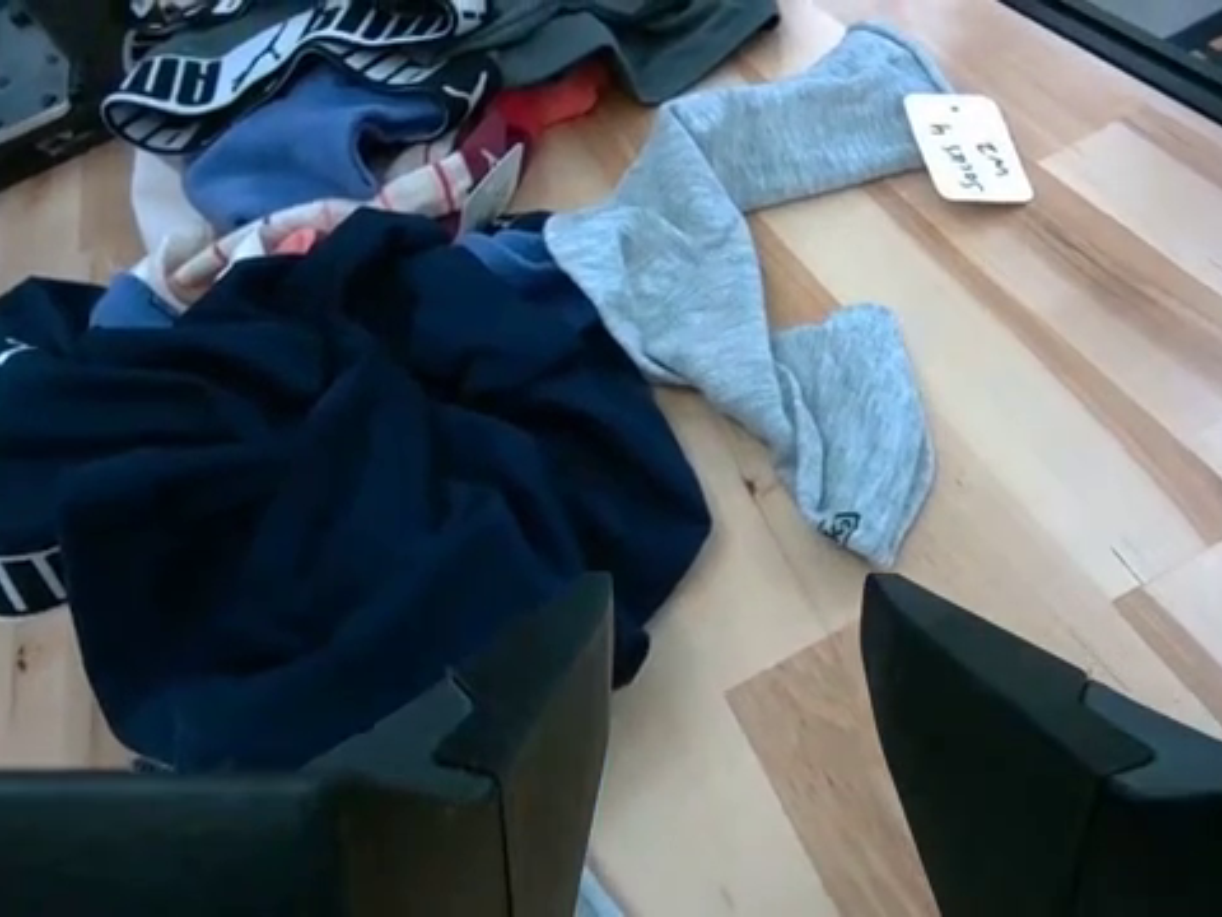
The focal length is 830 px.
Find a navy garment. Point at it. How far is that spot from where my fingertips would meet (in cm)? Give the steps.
Where the fingertips would meet: at (743, 610), depth ≈ 11.0 cm
Navy garment: at (304, 485), depth ≈ 19.9 cm
Ahead = object depth − fingertip depth = 19.9 − 11.0 = 8.9 cm
Right of the fingertips ≈ -9.8 cm
Down from the fingertips ≈ -1.4 cm
Distance = √(ahead² + right² + down²) = √(8.9² + (-9.8)² + (-1.4)²) = 13.3 cm
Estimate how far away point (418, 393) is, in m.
0.21
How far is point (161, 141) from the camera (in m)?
0.33
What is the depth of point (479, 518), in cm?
19.3
